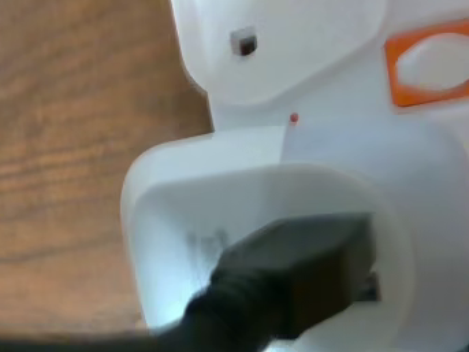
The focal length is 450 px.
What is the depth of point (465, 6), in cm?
9.1
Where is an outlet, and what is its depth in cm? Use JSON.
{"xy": [280, 10], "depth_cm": 10.0}
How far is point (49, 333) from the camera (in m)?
0.189
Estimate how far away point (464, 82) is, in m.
0.094
